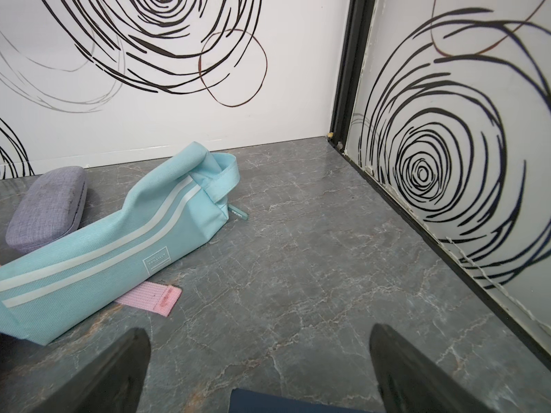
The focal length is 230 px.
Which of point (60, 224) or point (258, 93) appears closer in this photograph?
point (60, 224)

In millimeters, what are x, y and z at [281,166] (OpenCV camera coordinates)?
(9, -64, 395)

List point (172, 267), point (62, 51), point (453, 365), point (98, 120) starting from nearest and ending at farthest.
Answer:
point (453, 365)
point (172, 267)
point (62, 51)
point (98, 120)

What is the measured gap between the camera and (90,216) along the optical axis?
0.296 metres

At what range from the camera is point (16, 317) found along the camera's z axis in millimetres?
154

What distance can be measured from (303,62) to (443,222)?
33.7cm

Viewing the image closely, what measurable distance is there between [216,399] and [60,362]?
13.1 centimetres

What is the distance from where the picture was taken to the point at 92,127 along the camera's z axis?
0.401 meters

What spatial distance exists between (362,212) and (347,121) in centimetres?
25.6

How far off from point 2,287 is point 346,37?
532 millimetres

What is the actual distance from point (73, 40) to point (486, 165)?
0.577 m

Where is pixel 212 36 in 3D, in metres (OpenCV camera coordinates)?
(-0.105, -0.265, 0.375)

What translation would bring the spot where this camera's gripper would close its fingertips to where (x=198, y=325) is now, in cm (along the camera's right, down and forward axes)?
(-5.9, 4.7, 10.2)

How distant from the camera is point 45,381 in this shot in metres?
0.163

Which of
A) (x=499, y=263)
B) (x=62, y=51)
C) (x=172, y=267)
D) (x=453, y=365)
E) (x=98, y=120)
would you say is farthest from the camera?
(x=98, y=120)

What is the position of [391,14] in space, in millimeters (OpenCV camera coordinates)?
(171, -269, 357)

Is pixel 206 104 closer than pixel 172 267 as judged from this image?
No

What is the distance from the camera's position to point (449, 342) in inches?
7.63

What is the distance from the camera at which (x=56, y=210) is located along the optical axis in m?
0.255

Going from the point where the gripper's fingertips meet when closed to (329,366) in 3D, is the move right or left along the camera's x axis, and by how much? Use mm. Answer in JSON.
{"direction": "right", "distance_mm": 48}

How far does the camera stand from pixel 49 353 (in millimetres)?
176

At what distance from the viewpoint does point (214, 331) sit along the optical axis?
0.636ft

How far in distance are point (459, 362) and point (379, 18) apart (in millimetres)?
439

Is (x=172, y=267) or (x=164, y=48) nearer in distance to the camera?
(x=172, y=267)

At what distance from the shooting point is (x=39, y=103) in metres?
0.362

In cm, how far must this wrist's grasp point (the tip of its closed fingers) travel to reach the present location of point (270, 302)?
12.4

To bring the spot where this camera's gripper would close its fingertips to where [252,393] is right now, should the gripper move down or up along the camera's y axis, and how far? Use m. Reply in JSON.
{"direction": "down", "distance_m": 0.060}
